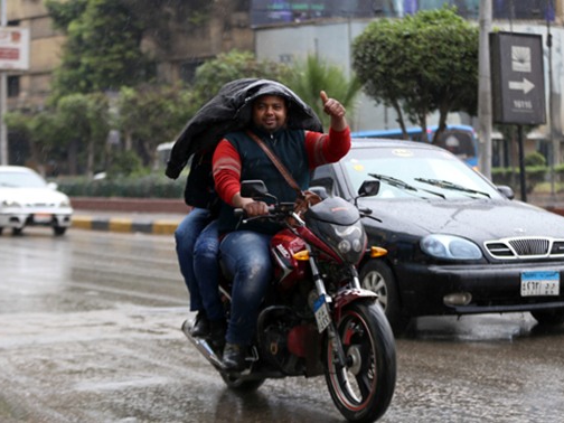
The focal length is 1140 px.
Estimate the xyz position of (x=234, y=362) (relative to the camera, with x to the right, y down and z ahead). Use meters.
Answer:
(-0.24, 0.74, 5.62)

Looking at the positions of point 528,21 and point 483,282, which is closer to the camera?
point 483,282

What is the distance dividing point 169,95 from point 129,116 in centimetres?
168

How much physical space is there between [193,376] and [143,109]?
35076 mm

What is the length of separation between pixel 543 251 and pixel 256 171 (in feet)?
9.58

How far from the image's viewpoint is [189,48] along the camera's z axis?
5264 centimetres

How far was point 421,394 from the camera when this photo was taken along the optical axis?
19.3 feet

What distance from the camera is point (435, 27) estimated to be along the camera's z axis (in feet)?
82.0

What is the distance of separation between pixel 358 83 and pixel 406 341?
19229 mm

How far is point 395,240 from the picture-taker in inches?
314

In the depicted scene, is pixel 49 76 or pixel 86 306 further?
pixel 49 76

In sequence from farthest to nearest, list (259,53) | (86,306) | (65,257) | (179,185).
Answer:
1. (259,53)
2. (179,185)
3. (65,257)
4. (86,306)

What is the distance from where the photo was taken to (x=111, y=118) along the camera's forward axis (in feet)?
145

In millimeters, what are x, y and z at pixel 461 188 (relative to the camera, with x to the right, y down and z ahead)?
(1416, -181, 8970)

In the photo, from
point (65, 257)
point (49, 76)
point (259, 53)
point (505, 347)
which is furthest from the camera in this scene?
point (49, 76)

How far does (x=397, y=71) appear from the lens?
24.8 meters

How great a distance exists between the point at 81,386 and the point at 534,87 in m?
14.1

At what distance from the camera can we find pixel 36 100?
201ft

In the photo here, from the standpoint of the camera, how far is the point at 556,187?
27.1m

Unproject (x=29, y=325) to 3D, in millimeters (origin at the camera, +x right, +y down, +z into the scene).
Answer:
(-2029, 913, 9109)

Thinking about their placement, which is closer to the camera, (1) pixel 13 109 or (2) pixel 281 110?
(2) pixel 281 110

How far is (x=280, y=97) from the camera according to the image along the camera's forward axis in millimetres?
5649

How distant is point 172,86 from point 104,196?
1122 cm
